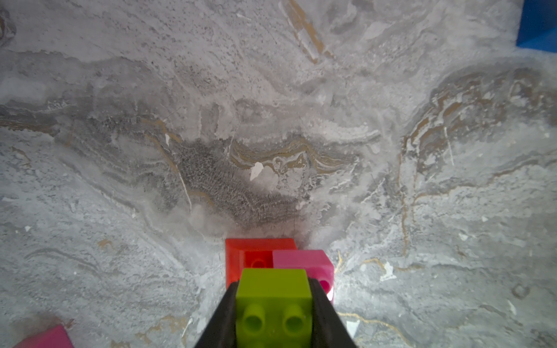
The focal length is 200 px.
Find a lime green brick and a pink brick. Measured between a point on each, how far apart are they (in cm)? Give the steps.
Lime green brick: pixel (273, 295), depth ≈ 7.2 cm
Pink brick: pixel (318, 267), depth ≈ 9.9 cm
Gap in the image plane ≈ 2.3 cm
Depth gap = 9.9 - 7.2 = 2.7 cm
Straight-line distance = sqrt(gap in the image plane^2 + depth gap^2) = sqrt(2.3^2 + 2.7^2) = 3.5 cm
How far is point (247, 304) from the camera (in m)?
0.072
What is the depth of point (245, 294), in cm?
7.3
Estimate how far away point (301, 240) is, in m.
0.137
